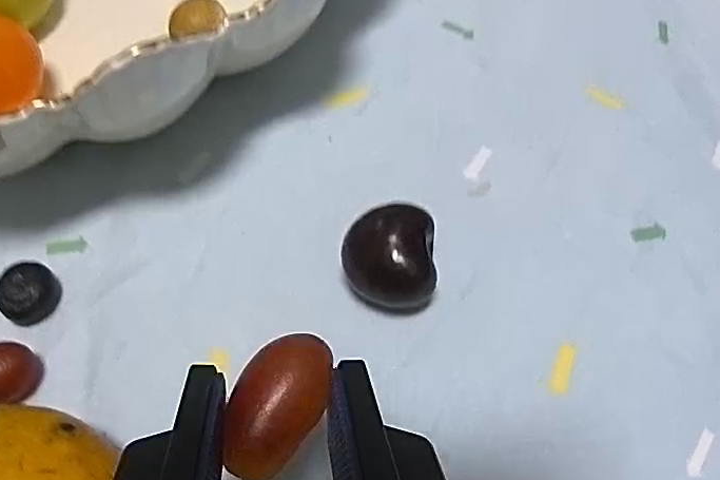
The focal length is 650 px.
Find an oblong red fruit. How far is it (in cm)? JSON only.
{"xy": [278, 420], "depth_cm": 10.8}
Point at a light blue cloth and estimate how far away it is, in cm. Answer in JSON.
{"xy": [582, 140], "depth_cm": 21.1}
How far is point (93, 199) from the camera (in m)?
0.220
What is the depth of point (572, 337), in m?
0.170
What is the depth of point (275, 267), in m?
0.197
